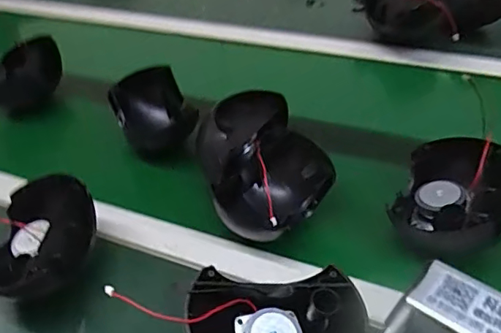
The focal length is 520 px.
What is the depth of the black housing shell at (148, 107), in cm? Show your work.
Edge pixels: (127, 74), (177, 153)
Physical size ≈ 11.8 cm
Size in the image = √((177 − 127)² + (153 − 74)²) = 93 px
Depth = focal length × physical size ÷ size in the image = 520 × 11.8 ÷ 93 = 66.0 cm
